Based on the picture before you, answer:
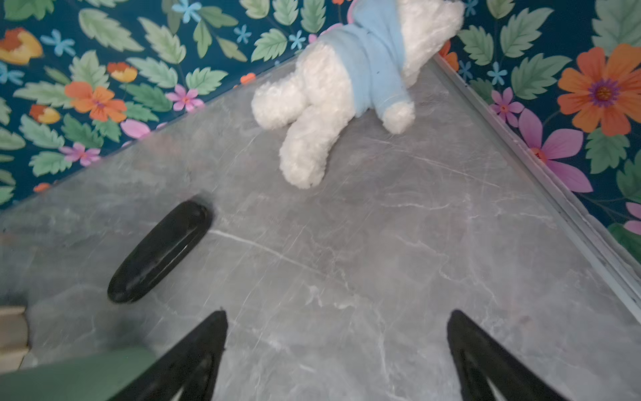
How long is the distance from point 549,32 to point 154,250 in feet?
1.850

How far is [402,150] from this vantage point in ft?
1.061

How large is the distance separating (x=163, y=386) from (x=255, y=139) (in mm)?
367

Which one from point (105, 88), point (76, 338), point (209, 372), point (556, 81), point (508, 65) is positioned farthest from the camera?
point (105, 88)

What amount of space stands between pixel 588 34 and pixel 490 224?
211 millimetres

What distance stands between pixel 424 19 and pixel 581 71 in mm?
187

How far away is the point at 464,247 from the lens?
0.869 feet

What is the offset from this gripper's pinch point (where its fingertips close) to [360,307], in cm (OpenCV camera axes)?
(3.6, 7.3, 17.2)

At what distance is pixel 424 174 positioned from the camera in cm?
30.5

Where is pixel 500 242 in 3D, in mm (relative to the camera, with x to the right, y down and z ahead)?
(196, 50, 259)

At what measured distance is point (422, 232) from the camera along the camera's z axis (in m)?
0.281

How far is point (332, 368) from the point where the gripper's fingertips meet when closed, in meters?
0.204

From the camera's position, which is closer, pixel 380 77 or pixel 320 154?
pixel 380 77

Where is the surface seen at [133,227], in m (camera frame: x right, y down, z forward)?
(-0.339, 0.051, 0.386)

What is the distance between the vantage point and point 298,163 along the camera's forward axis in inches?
11.81

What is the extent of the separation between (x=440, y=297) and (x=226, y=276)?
0.913ft

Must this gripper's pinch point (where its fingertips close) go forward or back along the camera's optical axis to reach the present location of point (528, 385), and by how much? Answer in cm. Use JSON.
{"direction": "back", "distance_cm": 3.8}

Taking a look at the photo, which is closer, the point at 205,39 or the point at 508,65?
the point at 508,65

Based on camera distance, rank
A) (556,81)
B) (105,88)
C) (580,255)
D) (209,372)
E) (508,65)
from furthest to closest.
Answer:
1. (105,88)
2. (508,65)
3. (556,81)
4. (580,255)
5. (209,372)

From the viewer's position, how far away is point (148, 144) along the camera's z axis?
452 mm

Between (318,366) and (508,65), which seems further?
(508,65)

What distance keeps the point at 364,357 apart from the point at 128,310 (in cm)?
34.6

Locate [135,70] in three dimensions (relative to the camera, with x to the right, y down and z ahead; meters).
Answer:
(-0.325, -0.195, 0.374)

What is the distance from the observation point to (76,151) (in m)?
0.446

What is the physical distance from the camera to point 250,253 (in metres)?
0.321

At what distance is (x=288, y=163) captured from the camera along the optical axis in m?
0.306

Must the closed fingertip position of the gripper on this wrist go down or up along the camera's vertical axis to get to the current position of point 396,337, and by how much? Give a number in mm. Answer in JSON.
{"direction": "down", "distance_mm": 96}
